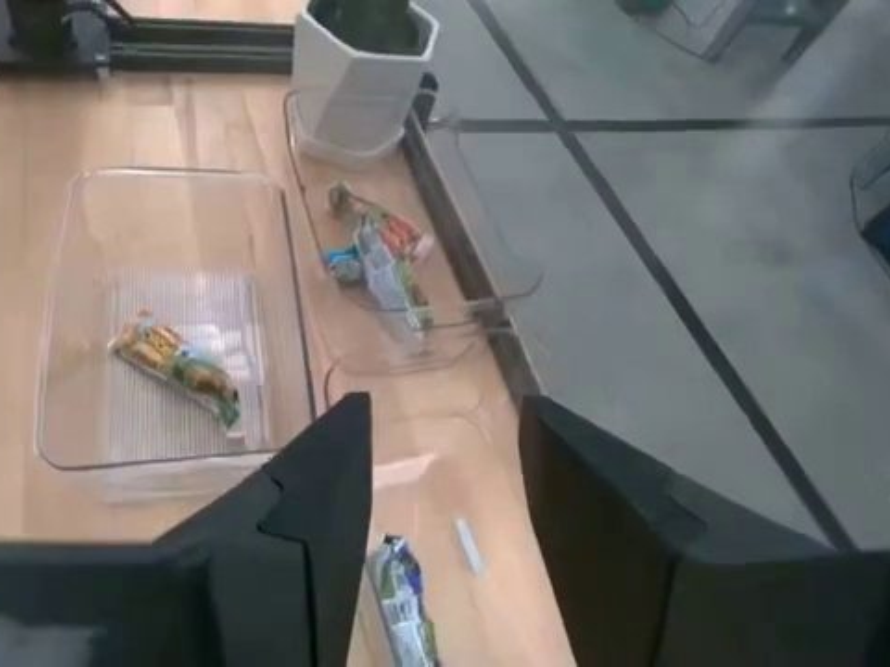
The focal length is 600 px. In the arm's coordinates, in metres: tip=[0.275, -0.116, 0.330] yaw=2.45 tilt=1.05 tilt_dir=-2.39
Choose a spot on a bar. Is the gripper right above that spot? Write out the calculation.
Bar: at (399, 593)
Spot straight below the gripper: below the picture
Offset right in the picture ≈ 0.074 m
Offset up in the picture ≈ 0.063 m
Picture right, in the arm's axes = (cos(yaw), sin(yaw)) = (cos(2.45), sin(2.45)) = (-0.770, 0.638)
Picture up, in the arm's axes = (-sin(yaw), cos(yaw)) = (-0.638, -0.770)
Move = offset right × picture right + offset up × picture up = 0.074 × (-0.770, 0.638) + 0.063 × (-0.638, -0.770) = (-0.097, -0.001) m
Goal = tip + move = (0.275, -0.116) + (-0.097, -0.001) = (0.178, -0.117) m
Length of the move = √((-0.097)² + (-0.001)²) = 0.097 m
Lined up (within 0.02 m)? 0.097 ≥ 0.02, so no
